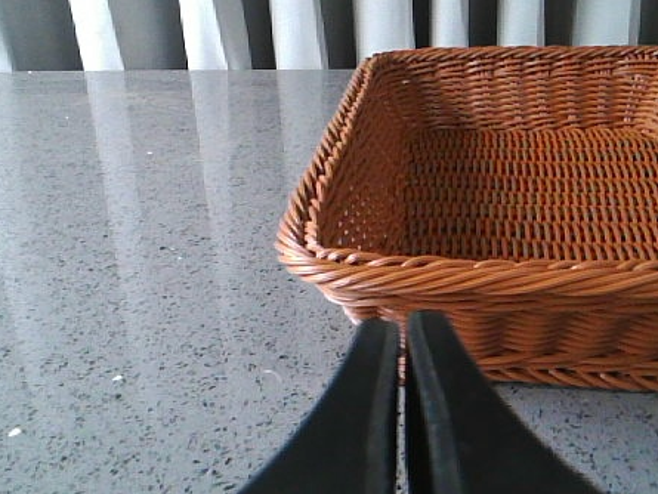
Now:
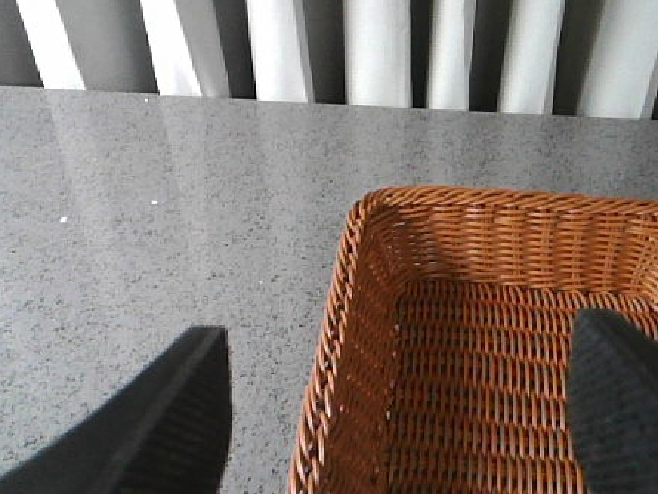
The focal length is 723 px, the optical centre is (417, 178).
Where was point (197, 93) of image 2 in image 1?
[223, 66]
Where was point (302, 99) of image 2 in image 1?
[317, 65]
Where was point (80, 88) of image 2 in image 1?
[119, 68]
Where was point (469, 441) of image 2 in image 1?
[480, 200]
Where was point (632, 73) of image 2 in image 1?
[613, 17]
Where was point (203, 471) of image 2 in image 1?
on the gripper
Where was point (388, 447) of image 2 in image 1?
[405, 205]
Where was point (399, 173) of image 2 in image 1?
hidden
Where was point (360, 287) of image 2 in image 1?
[374, 101]
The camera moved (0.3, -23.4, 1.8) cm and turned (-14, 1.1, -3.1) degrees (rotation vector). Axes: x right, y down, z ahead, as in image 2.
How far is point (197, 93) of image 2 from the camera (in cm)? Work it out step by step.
Same point in image 1: (223, 66)
Lens distortion: small
Without the rotation = (223, 66) rotated by (14, -1.1, 3.1) degrees = (205, -139)
Shift in y = -139 - 93 = -232 px
Pixels from centre = -139 - 178 = -317 px
Depth = (focal length · move down - pixels from centre · move ahead) / shift = (723 · (-23.4) - (-317) · 1.8) / (-232) = (-16918.2 - (-570.6)) / (-232) = -16347.6 / (-232) = 70.5 cm
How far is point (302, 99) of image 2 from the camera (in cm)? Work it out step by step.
Same point in image 1: (317, 65)
Lens distortion: small
Without the rotation = (317, 65) rotated by (14, -1.1, 3.1) degrees = (307, -134)
Shift in y = -134 - 99 = -233 px
Pixels from centre = -134 - 178 = -312 px
Depth = (focal length · move down - pixels from centre · move ahead) / shift = (723 · (-23.4) - (-312) · 1.8) / (-233) = (-16918.2 - (-561.6)) / (-233) = -16356.6 / (-233) = 70.2 cm
